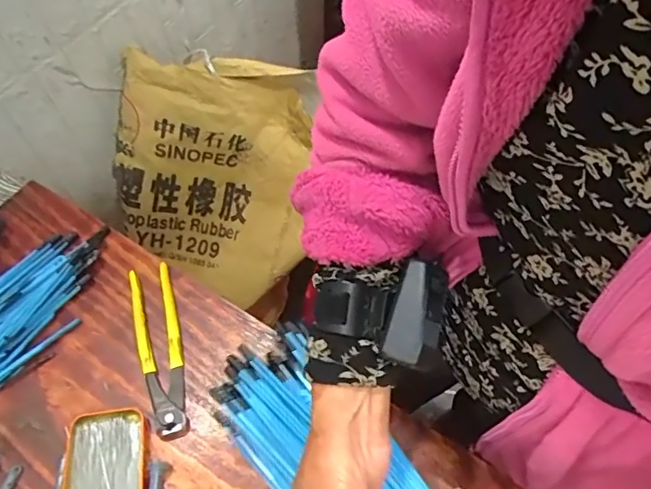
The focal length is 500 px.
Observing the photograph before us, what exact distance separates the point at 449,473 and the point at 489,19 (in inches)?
18.32

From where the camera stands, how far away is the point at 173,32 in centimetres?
123.0

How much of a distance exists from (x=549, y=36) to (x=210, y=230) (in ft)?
3.596

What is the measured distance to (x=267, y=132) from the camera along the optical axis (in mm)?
1143

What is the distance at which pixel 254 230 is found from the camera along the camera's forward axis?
1.202 metres

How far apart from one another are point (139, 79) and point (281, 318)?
719 mm

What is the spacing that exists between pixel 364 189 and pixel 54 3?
0.851 metres

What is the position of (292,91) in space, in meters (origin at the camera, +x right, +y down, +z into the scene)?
(-0.070, -0.325, 1.065)

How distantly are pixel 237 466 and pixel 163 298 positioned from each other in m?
0.217

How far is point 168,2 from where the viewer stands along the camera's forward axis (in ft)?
3.862

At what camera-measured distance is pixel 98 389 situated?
57.4 cm

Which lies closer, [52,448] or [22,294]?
[52,448]

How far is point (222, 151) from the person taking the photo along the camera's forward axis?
3.728 ft

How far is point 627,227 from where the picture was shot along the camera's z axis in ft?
0.703

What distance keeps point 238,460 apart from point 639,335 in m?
0.426

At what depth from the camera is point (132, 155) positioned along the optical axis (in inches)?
43.82

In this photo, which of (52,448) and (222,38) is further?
(222,38)

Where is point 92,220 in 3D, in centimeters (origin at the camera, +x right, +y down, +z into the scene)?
(-31.7, -3.3, 68.5)

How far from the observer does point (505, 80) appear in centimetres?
20.1

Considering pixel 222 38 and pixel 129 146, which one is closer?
pixel 129 146

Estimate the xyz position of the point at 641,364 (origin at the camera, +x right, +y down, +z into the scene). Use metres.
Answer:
(0.151, 0.057, 0.240)

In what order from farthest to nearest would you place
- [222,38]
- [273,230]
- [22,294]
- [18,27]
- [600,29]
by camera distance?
[222,38] → [273,230] → [18,27] → [22,294] → [600,29]

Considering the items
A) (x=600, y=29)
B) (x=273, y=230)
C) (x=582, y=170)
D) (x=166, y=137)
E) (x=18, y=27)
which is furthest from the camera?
(x=273, y=230)
